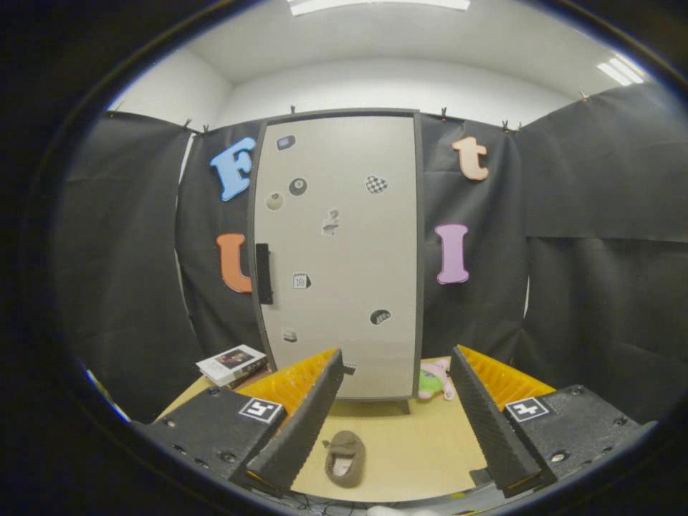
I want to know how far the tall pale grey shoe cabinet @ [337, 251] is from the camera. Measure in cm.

About 48.4 cm from the camera.

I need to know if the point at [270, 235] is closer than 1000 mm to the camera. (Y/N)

Y.

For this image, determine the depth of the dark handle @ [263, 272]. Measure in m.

Its depth is about 0.516 m.

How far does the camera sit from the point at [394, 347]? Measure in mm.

About 494 mm from the camera.

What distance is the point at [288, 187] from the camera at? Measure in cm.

It's about 48.1 cm away.

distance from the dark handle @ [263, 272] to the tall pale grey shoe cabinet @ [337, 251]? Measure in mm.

Best guess: 188 mm.

